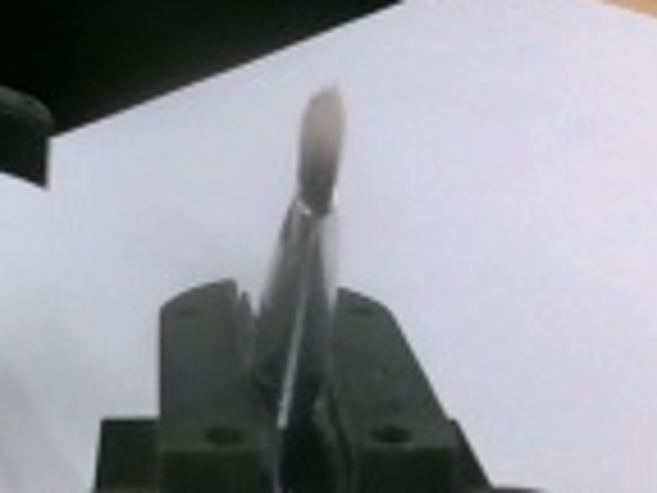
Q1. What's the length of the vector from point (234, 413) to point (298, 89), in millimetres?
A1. 463 mm.

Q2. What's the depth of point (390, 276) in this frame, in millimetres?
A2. 382 mm.

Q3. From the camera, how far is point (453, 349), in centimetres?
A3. 34.2 cm.

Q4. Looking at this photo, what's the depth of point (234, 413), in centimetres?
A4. 8.2 cm.

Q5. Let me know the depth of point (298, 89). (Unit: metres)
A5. 0.535 m.

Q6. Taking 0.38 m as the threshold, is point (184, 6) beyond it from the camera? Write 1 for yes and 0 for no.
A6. 1

